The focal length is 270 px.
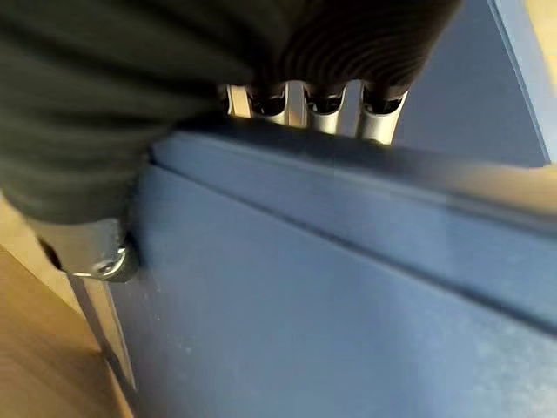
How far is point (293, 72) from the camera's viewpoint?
66 millimetres

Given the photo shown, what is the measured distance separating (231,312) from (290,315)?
0.024 meters

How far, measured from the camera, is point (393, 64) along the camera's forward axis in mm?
65

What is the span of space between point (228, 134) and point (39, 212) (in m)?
0.060

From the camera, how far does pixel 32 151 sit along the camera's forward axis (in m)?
0.061

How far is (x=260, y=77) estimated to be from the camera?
2.57 inches

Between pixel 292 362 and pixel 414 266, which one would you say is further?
pixel 292 362

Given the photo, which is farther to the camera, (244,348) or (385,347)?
(244,348)

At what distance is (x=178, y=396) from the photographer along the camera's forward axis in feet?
0.456

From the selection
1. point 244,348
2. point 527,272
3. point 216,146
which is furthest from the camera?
point 244,348

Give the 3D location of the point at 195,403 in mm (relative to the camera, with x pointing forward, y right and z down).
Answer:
(130, -33, 86)

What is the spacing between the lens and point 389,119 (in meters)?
0.105

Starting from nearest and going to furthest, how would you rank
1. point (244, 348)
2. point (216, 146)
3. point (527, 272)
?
1. point (527, 272)
2. point (216, 146)
3. point (244, 348)

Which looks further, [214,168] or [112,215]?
[112,215]

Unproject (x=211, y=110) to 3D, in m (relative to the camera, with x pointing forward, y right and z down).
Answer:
(0.065, -0.013, -0.026)

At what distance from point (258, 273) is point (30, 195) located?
64mm

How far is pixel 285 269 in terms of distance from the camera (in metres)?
0.062

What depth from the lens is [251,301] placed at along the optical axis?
75mm

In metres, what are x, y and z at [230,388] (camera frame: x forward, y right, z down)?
(0.104, -0.013, 0.064)

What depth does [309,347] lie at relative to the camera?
0.067 meters

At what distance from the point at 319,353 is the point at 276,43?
0.227ft

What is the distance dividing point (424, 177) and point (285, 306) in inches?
1.64

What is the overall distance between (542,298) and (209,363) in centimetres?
10.3
